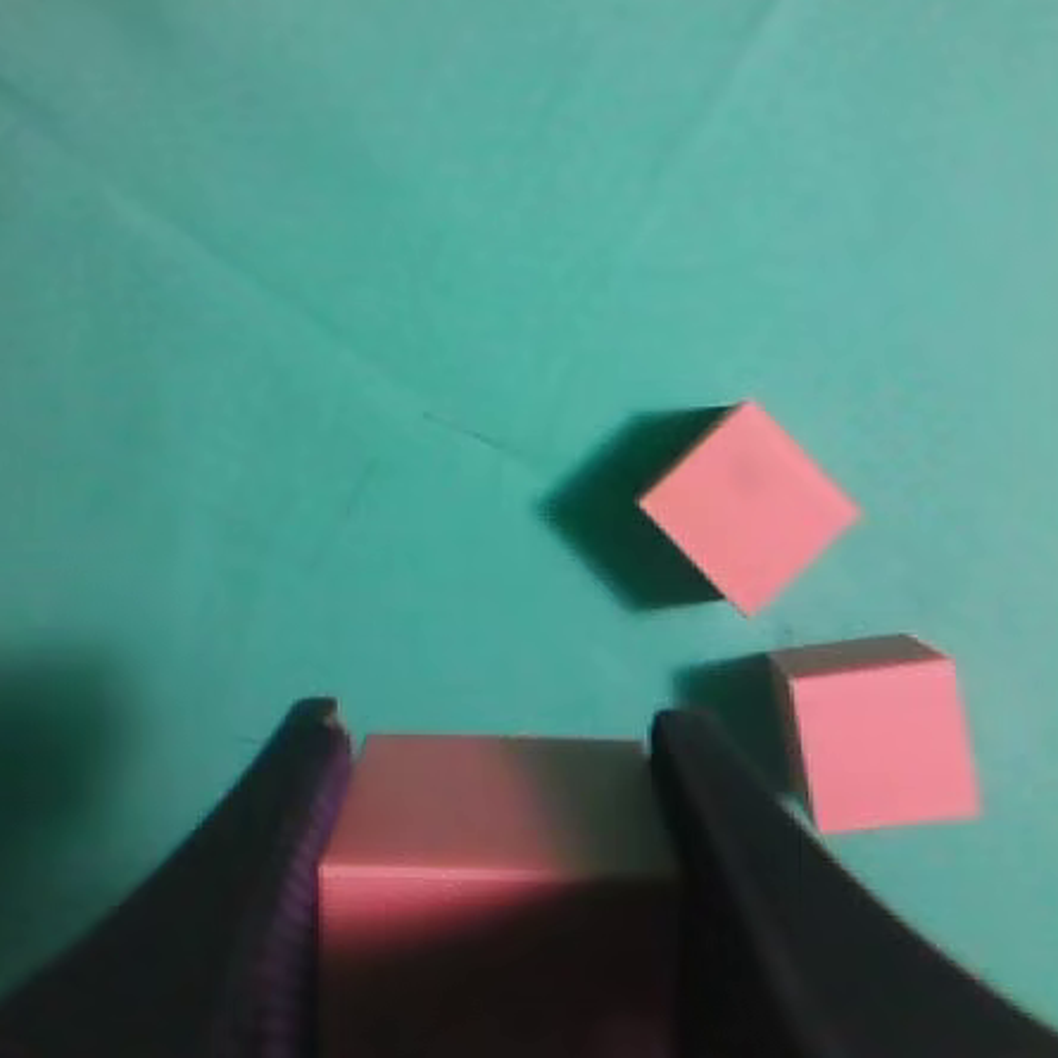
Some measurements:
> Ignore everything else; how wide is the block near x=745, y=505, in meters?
0.031 meters
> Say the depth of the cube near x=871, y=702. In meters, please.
0.223 meters
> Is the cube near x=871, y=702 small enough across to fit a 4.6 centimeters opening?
Yes
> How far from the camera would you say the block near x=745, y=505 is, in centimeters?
22.8 centimeters
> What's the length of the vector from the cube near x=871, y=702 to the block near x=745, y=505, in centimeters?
4.4 centimeters
